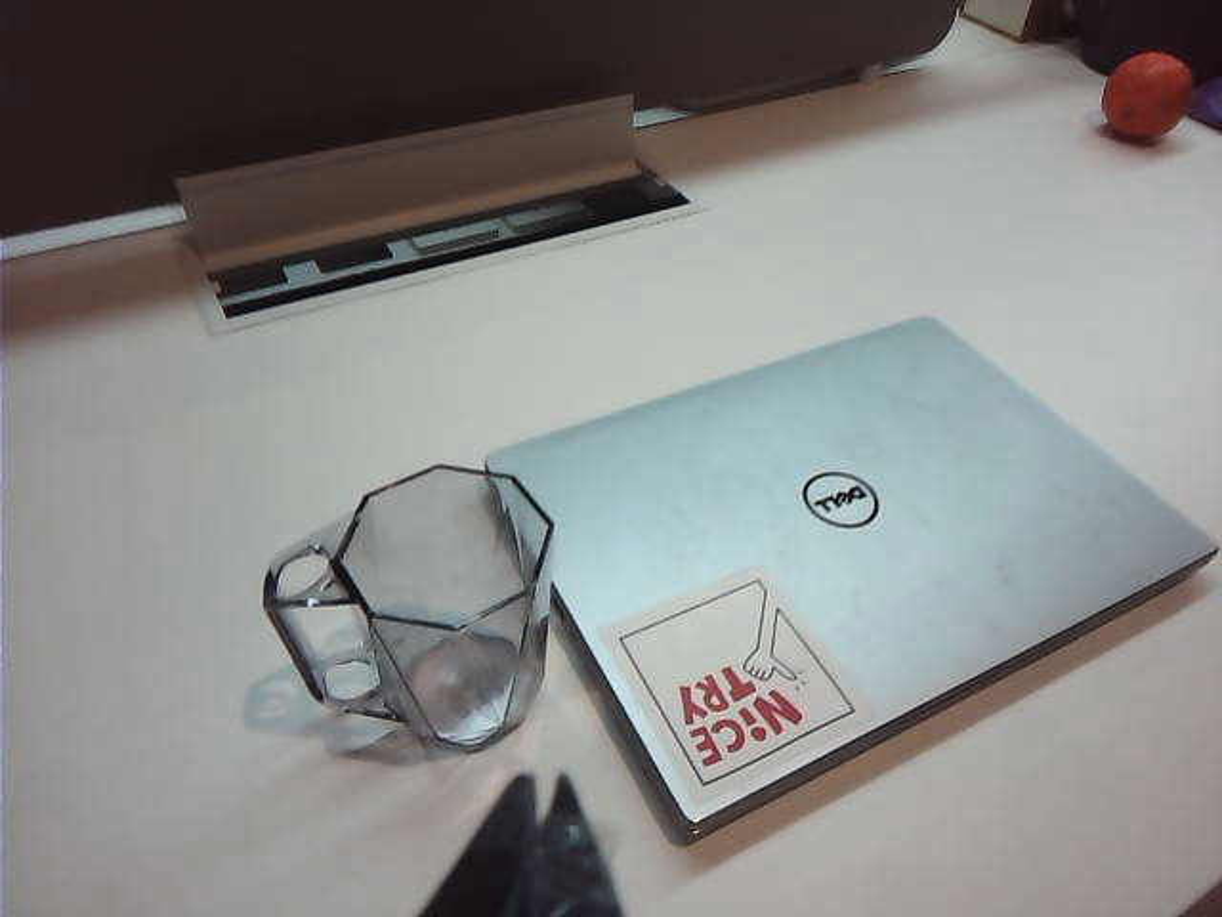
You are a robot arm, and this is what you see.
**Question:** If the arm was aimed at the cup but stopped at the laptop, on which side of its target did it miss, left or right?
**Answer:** right

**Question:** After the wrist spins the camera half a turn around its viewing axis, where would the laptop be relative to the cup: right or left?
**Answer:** left

